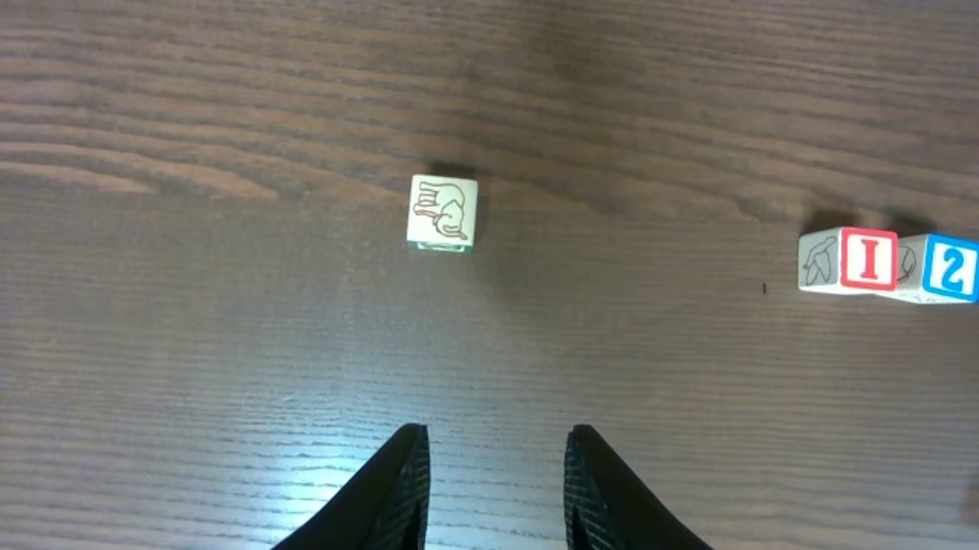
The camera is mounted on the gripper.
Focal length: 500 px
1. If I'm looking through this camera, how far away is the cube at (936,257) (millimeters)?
238 mm.
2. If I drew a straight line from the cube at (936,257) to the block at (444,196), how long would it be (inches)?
Looks like 9.4 in.
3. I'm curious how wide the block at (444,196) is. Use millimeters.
Close to 29 mm.
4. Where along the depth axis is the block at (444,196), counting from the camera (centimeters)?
That's 22.5 cm.
